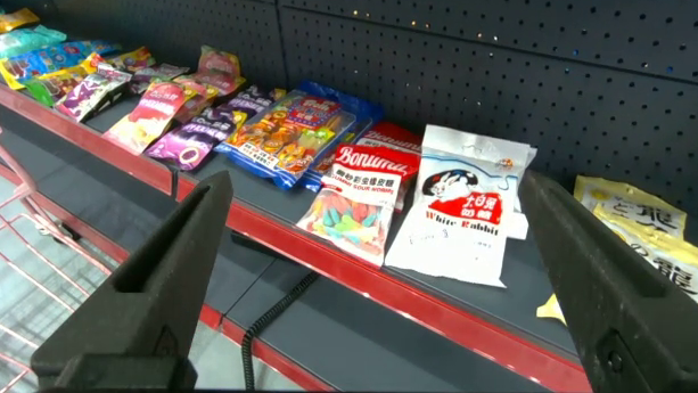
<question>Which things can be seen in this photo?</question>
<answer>In view are colourful candy bags, dark shelves with red edges, a black perforated back panel, part of a pinkish-red wire cart, a black coiled cable and two black gripper fingers.</answer>
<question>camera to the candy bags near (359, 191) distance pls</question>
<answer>502 millimeters</answer>
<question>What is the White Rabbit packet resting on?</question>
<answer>It is resting on a dark shelf with a red front edge.</answer>
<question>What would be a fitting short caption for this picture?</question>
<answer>Robot gripper facing a candy shelf</answer>
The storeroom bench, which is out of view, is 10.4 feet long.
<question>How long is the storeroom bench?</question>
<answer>The storeroom bench is 10.4 feet long.</answer>
